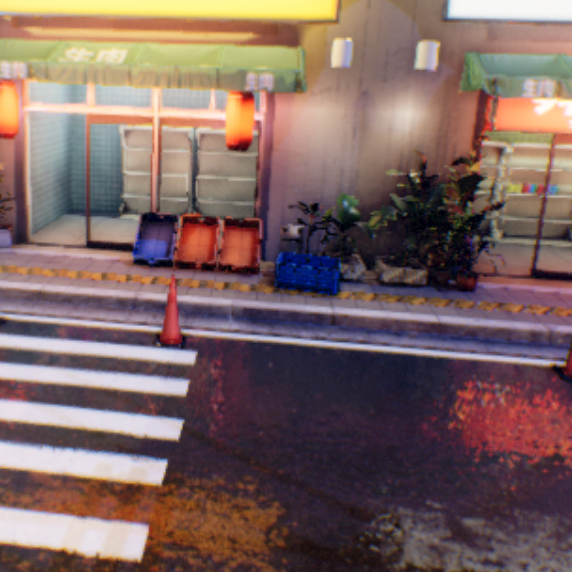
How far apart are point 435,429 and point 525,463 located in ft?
2.58

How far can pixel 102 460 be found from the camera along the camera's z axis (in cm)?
522

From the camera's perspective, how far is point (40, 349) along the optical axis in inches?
276

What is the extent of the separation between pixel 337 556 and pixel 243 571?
0.69 metres

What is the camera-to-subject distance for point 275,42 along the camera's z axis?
30.5ft

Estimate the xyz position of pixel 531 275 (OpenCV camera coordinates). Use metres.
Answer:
(3.96, -0.26, 10.83)

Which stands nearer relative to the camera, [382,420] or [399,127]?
[382,420]

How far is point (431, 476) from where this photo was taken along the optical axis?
5621mm

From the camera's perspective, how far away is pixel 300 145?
387 inches

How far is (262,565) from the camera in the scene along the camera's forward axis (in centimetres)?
441

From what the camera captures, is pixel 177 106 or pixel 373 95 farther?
pixel 177 106

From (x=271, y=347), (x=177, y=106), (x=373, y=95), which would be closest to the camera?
(x=271, y=347)

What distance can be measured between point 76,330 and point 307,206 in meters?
4.43

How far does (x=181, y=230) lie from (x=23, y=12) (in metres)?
4.43

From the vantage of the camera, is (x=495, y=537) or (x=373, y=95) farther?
(x=373, y=95)

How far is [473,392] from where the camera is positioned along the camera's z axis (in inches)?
283

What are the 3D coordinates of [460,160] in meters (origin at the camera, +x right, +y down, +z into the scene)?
(2.63, -2.01, 9.75)

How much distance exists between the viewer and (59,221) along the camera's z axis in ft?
39.6

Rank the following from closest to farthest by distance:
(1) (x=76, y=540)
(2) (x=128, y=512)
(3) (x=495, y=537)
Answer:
(1) (x=76, y=540) → (2) (x=128, y=512) → (3) (x=495, y=537)

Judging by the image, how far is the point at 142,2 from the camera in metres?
8.85

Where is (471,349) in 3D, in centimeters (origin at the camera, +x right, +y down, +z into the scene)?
(227, 73, 829)

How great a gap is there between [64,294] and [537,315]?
21.7 feet

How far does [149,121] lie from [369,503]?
700 cm
